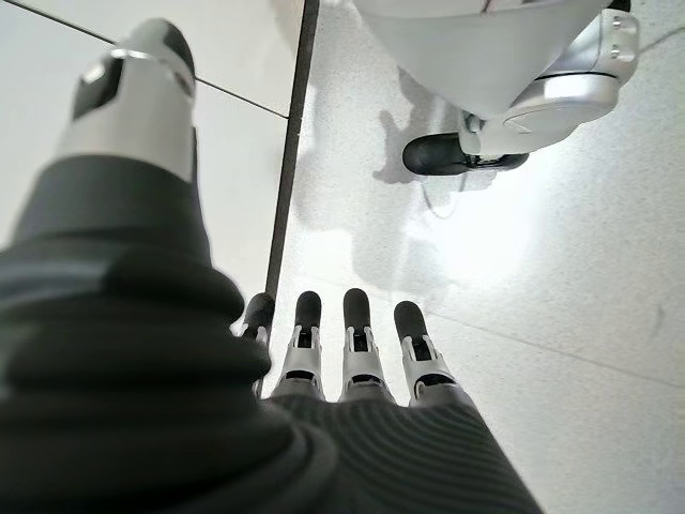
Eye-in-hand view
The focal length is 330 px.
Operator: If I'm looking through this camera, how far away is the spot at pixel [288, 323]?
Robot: Approx. 71.1 cm.
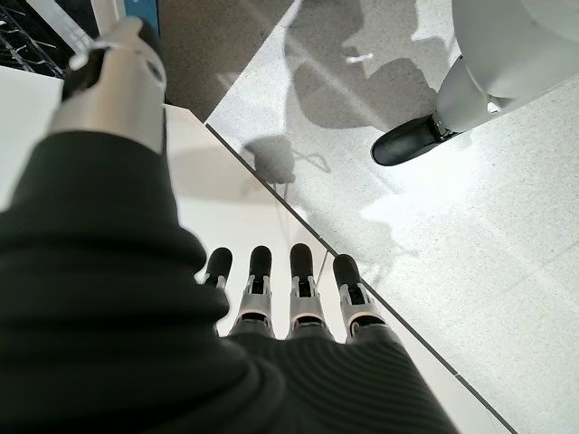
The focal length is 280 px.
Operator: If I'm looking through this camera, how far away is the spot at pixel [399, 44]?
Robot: Approx. 54.0 cm.
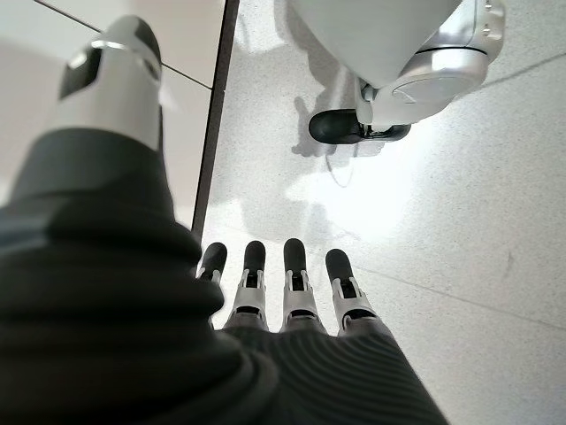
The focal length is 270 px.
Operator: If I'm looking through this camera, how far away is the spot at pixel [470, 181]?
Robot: Approx. 51.7 cm.
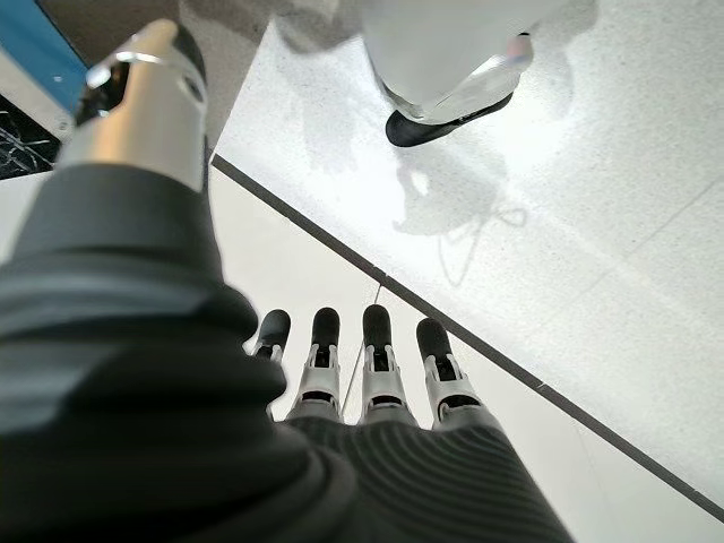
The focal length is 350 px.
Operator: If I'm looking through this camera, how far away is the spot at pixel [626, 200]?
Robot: Approx. 54.9 cm.
